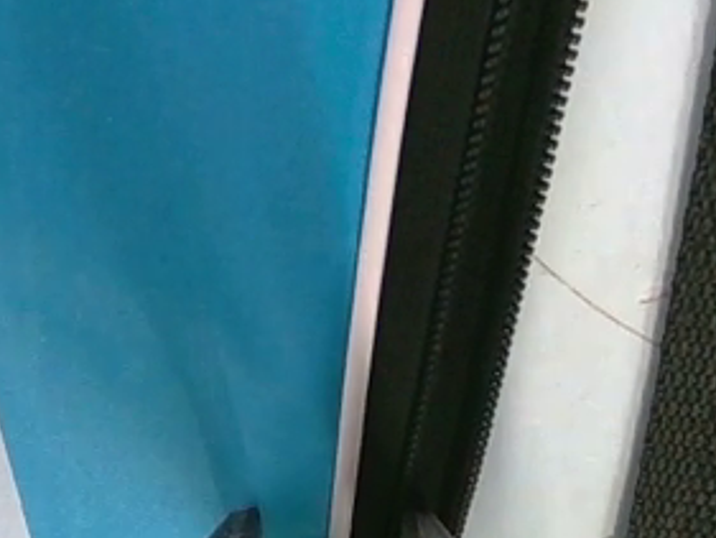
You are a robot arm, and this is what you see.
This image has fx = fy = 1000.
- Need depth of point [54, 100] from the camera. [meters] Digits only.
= 0.12
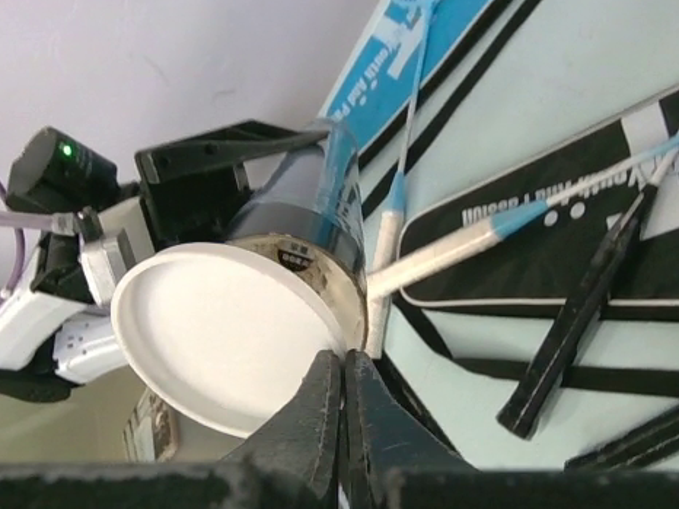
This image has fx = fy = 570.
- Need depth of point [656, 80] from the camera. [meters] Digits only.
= 0.44
